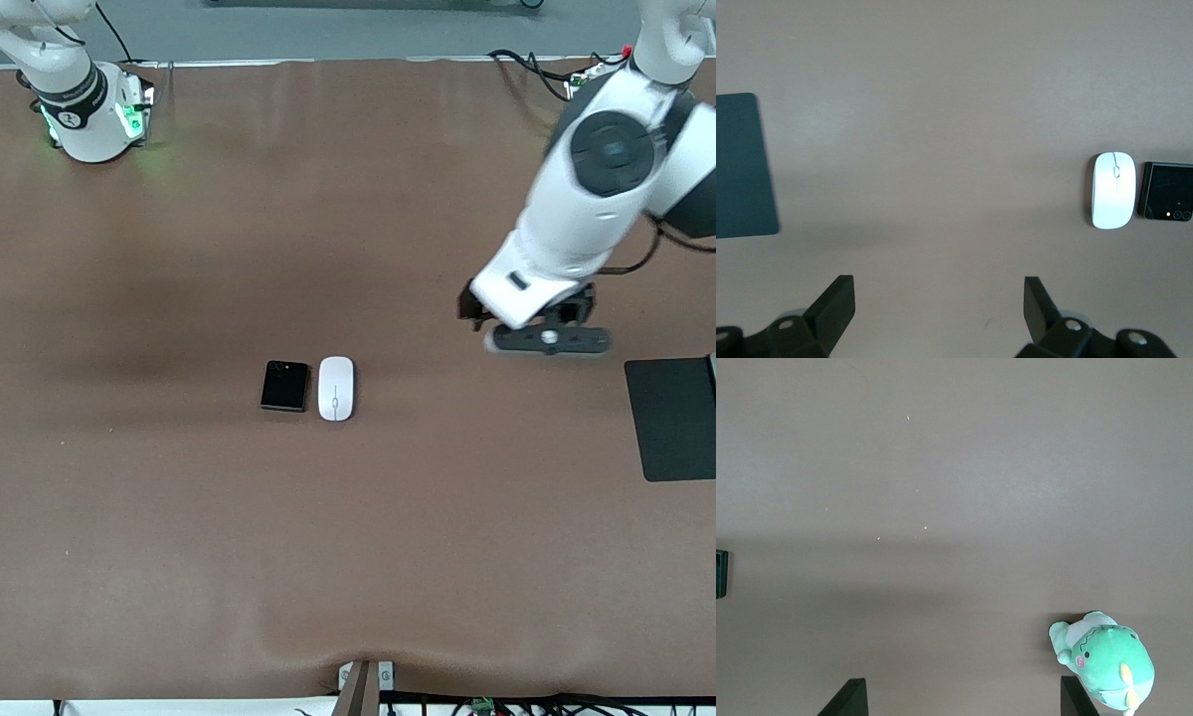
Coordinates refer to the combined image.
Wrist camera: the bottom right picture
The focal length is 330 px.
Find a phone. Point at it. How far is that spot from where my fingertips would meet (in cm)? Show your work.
Where the fingertips would meet: pixel (964, 683), depth ≈ 16.4 cm
Phone: pixel (718, 573), depth ≈ 54.6 cm
Forward = object depth − fingertip depth = 54.6 − 16.4 = 38.2 cm
Right of the fingertips ≈ -43.8 cm
Down from the fingertips ≈ -4.3 cm
Distance = √(forward² + right² + down²) = √(38.2² + (-43.8)² + (-4.3)²) = 58.3 cm
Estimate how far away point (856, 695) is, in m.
0.137
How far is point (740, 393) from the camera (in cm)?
51.4
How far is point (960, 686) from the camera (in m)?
0.606
